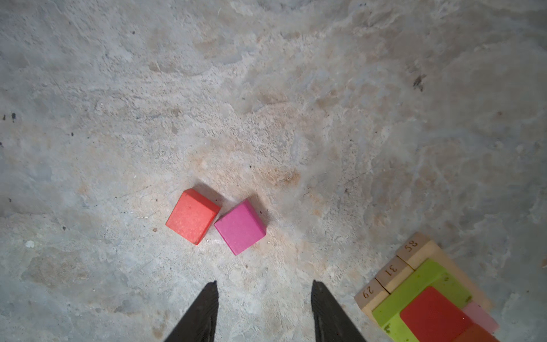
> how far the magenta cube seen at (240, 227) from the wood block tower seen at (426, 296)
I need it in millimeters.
approx 137 mm
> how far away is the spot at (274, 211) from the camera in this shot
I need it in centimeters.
It's 16.1 cm away.
